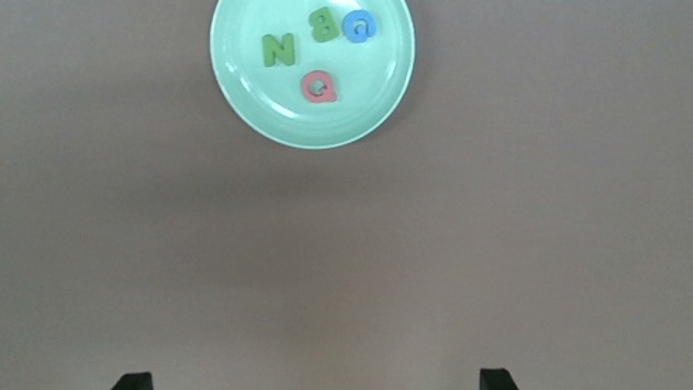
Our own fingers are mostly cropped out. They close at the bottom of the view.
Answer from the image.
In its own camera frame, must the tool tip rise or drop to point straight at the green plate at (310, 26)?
Needs to go up.
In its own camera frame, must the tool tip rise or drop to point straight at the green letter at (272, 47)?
Needs to go up.
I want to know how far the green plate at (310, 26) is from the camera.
About 54.9 cm.
